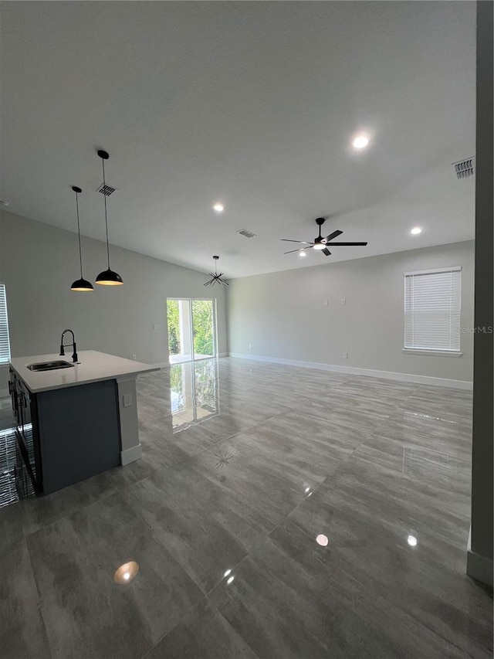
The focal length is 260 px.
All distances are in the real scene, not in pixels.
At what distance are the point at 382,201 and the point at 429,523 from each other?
3791 millimetres

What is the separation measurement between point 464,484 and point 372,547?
123 centimetres

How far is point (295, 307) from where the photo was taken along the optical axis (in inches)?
298

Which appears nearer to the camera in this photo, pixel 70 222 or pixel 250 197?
pixel 250 197

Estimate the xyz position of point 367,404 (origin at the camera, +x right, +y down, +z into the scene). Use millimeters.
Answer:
(1986, 1231, 4305)

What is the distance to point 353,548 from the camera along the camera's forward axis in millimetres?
1671

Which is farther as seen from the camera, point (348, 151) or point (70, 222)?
point (70, 222)

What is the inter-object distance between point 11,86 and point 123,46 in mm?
1218

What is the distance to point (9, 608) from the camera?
4.42 feet

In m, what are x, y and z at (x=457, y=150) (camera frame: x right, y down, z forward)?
(2.16, -1.84, 2.70)

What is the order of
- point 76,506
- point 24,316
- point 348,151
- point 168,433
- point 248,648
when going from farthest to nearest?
point 24,316
point 168,433
point 348,151
point 76,506
point 248,648

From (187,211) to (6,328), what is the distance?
14.3 feet

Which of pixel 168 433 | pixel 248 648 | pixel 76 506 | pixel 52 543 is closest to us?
pixel 248 648

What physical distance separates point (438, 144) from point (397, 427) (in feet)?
10.6

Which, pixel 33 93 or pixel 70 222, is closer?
pixel 33 93

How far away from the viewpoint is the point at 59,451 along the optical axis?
7.48 feet

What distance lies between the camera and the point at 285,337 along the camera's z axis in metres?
7.88

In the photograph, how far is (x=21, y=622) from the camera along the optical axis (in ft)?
4.20

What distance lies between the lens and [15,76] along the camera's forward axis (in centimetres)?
223

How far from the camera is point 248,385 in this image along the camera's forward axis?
18.7 ft

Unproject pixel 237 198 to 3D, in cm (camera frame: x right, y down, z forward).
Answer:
(-15, -200, 402)

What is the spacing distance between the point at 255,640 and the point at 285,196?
4321 millimetres

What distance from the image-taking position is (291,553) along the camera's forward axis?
1.65 m
